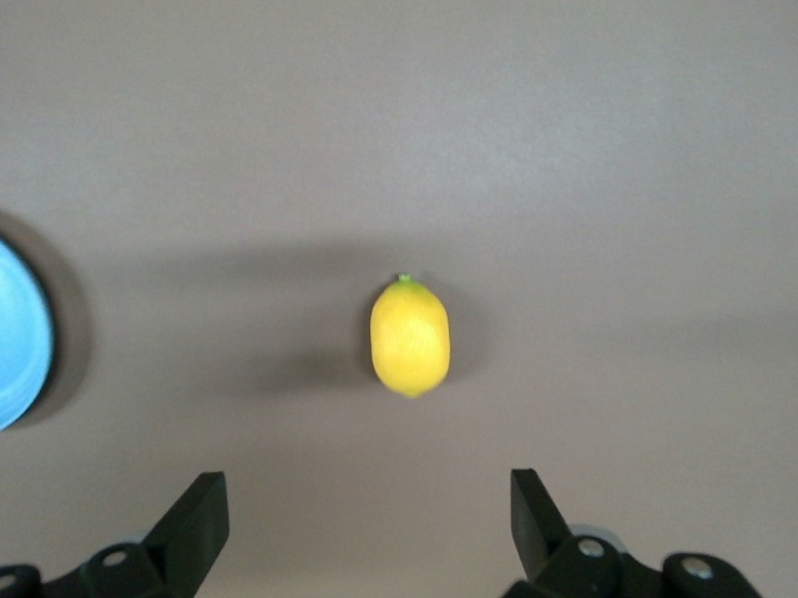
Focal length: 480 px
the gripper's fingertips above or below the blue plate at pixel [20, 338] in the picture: Below.
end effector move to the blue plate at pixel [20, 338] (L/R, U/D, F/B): 30.1cm left / 0.2cm up / 23.4cm forward.
